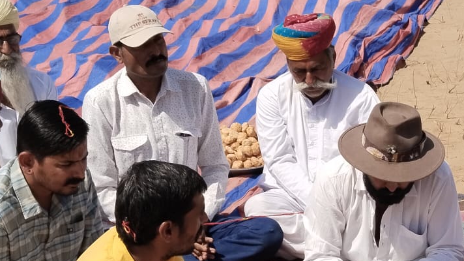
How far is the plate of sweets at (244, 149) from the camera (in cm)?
594.9
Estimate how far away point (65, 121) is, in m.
3.357
